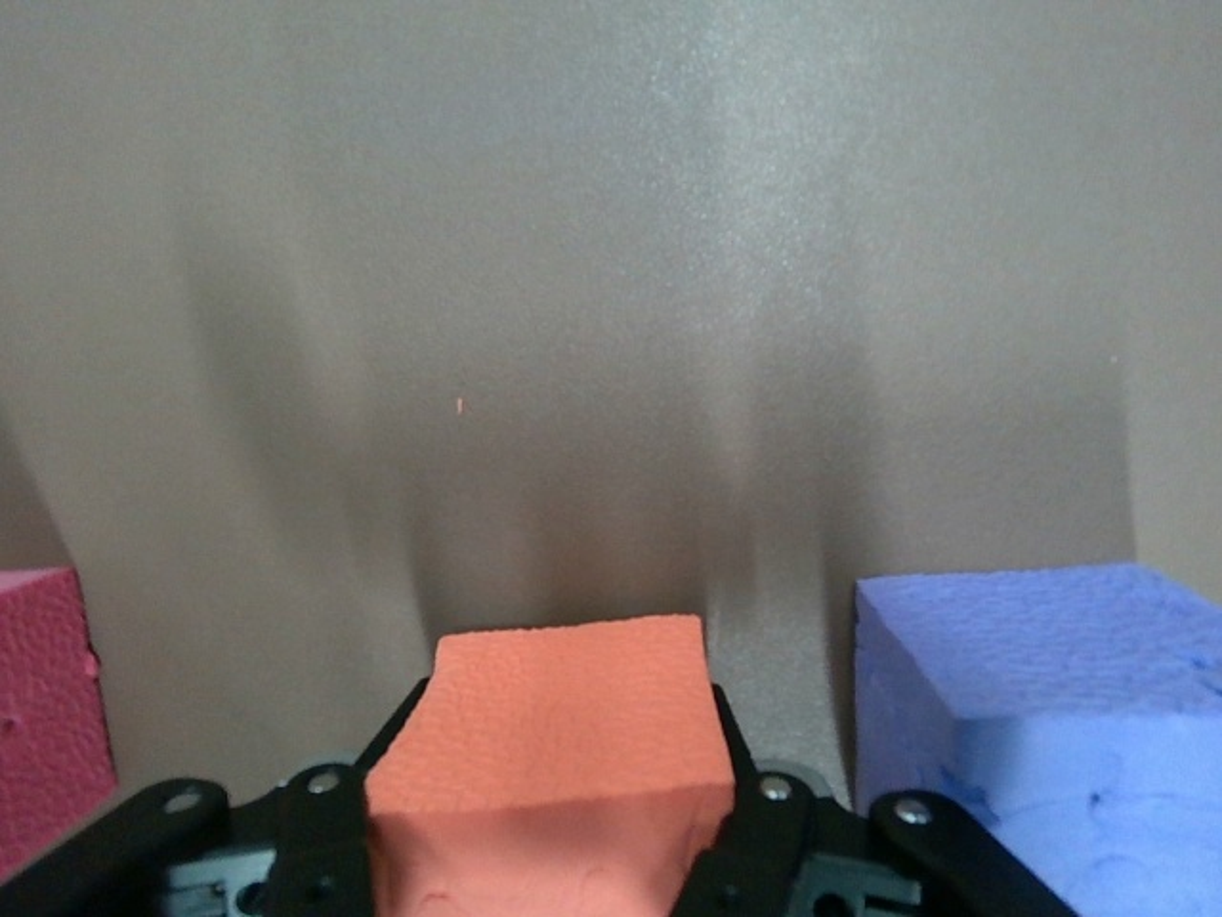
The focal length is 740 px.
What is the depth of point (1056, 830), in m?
0.11
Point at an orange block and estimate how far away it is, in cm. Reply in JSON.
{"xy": [554, 782], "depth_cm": 10.8}
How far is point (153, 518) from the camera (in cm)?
17.6
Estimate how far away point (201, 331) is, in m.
0.17
